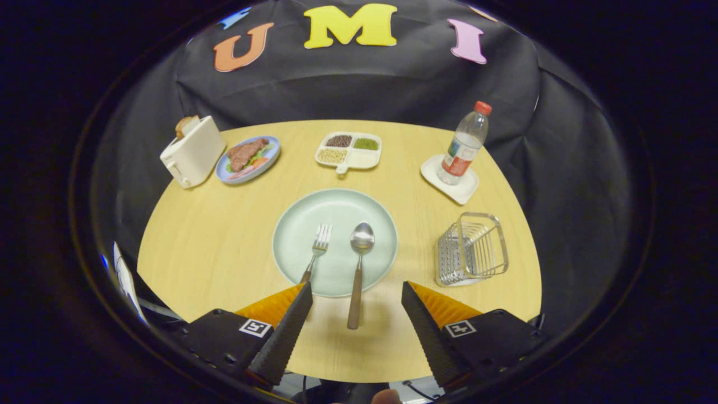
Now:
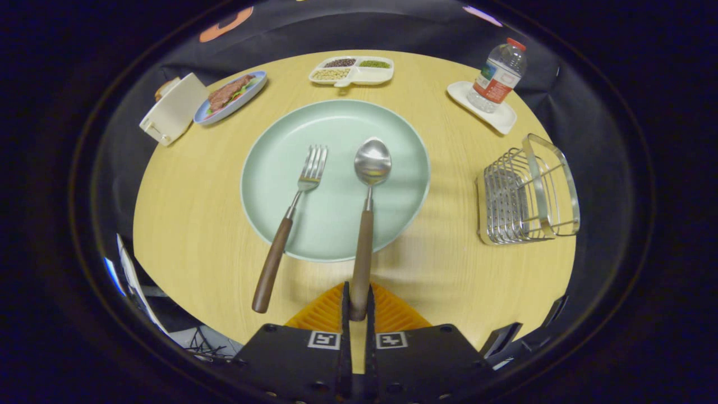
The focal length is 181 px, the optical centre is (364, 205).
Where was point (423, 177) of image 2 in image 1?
[394, 247]
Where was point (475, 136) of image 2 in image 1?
[438, 209]
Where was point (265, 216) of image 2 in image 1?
[290, 269]
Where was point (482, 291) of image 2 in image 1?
hidden
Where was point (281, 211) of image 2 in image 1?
[302, 266]
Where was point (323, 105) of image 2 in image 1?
[329, 192]
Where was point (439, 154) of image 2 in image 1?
[408, 228]
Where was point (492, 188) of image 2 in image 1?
[442, 250]
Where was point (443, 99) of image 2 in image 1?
[417, 178]
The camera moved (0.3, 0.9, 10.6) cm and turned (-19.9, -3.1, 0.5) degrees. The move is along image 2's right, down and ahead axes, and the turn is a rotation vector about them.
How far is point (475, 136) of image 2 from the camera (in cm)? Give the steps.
In image 1: (438, 209)
Lens distortion: too large to triangulate
Depth by eye: about 21.1 cm
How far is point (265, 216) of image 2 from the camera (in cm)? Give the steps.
In image 1: (290, 269)
Lens distortion: too large to triangulate
Depth by eye: about 16.3 cm
